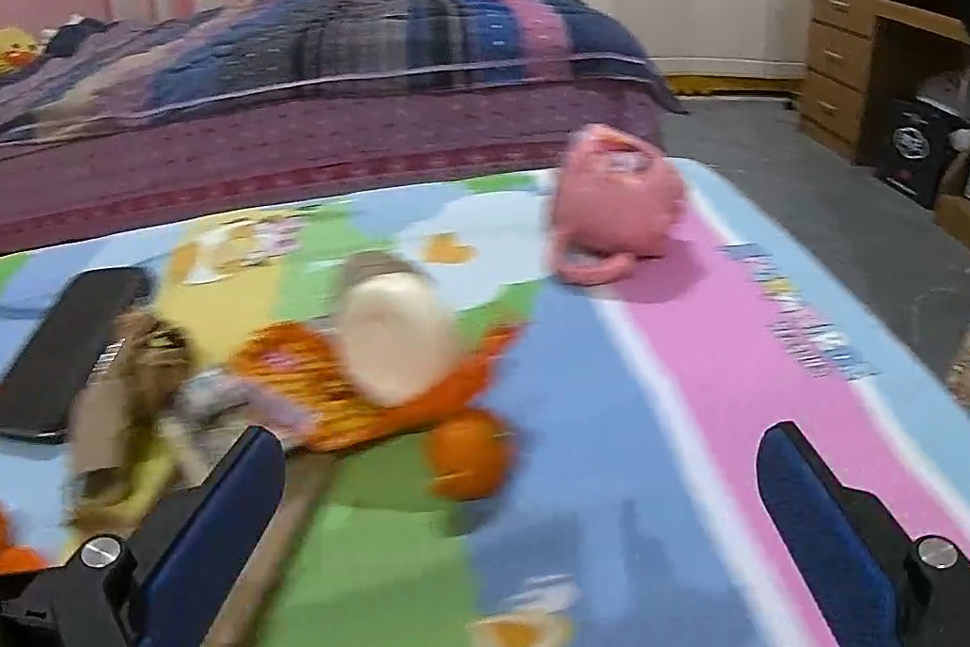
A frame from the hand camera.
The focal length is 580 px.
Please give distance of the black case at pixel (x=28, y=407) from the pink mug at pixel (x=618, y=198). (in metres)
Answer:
Roughly 0.373 m
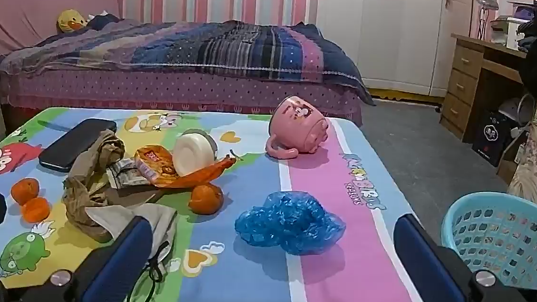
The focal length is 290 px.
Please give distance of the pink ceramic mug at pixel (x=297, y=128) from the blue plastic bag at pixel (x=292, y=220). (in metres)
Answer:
Roughly 0.196 m
